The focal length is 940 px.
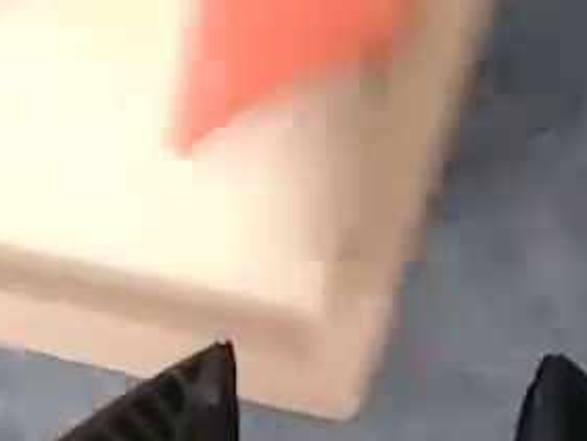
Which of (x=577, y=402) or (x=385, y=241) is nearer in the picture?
(x=577, y=402)

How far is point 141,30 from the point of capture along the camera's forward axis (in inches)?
5.01

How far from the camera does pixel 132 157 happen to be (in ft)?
0.45

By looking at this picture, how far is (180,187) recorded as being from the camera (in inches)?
5.44

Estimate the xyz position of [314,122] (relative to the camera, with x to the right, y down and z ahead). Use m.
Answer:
(0.003, -0.014, 0.131)

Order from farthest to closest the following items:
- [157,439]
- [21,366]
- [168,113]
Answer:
[21,366]
[168,113]
[157,439]

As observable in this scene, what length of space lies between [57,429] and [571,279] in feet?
0.29

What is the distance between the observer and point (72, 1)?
0.414 ft

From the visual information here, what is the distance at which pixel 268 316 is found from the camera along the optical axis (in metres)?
0.14

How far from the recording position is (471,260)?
14.2 centimetres

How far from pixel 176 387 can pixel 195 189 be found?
0.03 metres

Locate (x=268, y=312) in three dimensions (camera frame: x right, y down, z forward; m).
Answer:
(-0.004, 0.014, 0.145)

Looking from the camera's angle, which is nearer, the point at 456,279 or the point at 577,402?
the point at 577,402

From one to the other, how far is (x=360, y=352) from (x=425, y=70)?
43mm

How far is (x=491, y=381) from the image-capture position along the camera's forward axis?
0.496ft

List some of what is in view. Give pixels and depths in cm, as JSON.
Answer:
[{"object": "tray", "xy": [314, 333], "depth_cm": 14.3}]

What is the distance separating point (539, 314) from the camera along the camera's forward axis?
0.15m
